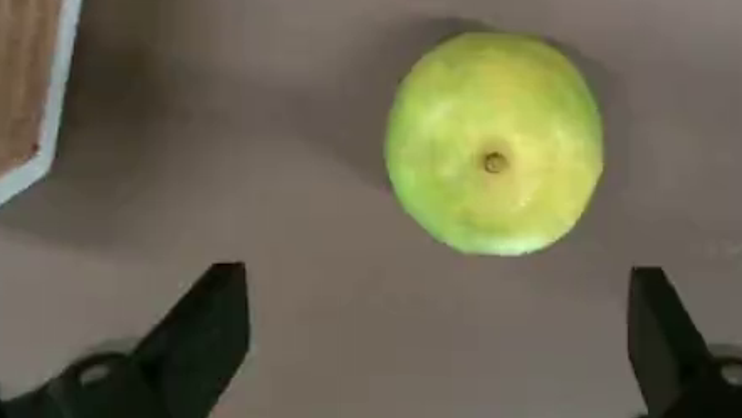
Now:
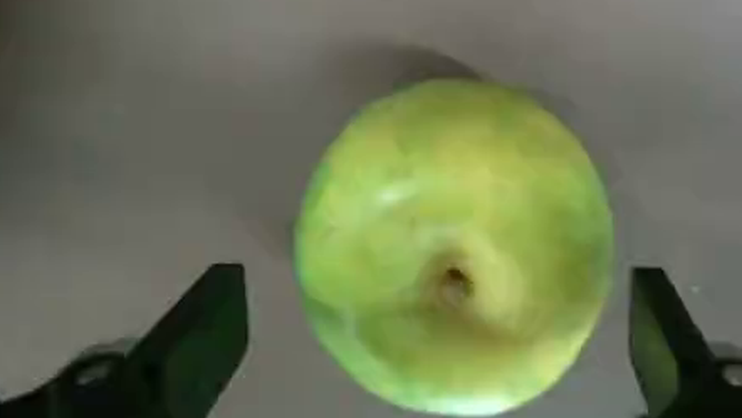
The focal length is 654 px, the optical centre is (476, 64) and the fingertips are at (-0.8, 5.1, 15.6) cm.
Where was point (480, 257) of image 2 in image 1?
[511, 143]
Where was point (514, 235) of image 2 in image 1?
[532, 126]
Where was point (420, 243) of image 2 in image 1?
[469, 135]
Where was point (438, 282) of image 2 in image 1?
[484, 160]
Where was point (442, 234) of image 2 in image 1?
[483, 129]
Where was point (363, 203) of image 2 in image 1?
[428, 111]
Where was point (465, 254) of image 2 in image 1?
[501, 141]
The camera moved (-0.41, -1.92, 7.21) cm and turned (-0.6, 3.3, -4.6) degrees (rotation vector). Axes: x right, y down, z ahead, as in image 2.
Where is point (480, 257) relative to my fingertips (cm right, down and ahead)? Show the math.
In image 1: (511, 143)
Lens distortion: small
Corrected for the turn = (511, 143) rotated by (0.6, -3.3, 4.6) degrees = (467, 137)
Shift in y = 137 - 257 = -120 px
Pixels from centre = 137 - 64 = 73 px
Depth = (focal length * move down - pixels from centre * move ahead) / shift = (654 * (-1.92) - 73 * 7.21) / (-120) = (-1255.68 - 526.33) / (-120) = -1782.01 / (-120) = 14.9 cm
Right of the camera = (x - centre x) * depth / focal length = (480 - 476) * 14.9 / 654 = 0.1 cm
Down from the camera = (y - centre y) * depth / focal length = (257 - 64) * 14.9 / 654 = 4.4 cm
Offset = (right, down, depth) - fingertips = (0.1, 4.4, 14.9) - (-0.8, 5.1, 15.6) = (0.9, -0.7, -0.7) cm
If I closed now, would that point be between the fingertips? yes
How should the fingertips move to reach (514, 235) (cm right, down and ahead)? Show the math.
In image 1: (532, 126)
Lens distortion: small
Corrected for the turn = (532, 126) rotated by (0.6, -3.3, 4.6) degrees = (489, 122)
Shift in y = 122 - 235 = -113 px
Pixels from centre = 122 - 64 = 58 px
Depth = (focal length * move down - pixels from centre * move ahead) / shift = (654 * (-1.92) - 58 * 7.21) / (-113) = (-1255.68 - 418.18) / (-113) = -1673.86 / (-113) = 14.8 cm
Right of the camera = (x - centre x) * depth / focal length = (514 - 476) * 14.8 / 654 = 0.9 cm
Down from the camera = (y - centre y) * depth / focal length = (235 - 64) * 14.8 / 654 = 3.9 cm
Offset = (right, down, depth) - fingertips = (0.9, 3.9, 14.8) - (-0.8, 5.1, 15.6) = (1.7, -1.2, -0.8) cm
If I closed now, would that point be between the fingertips? maybe
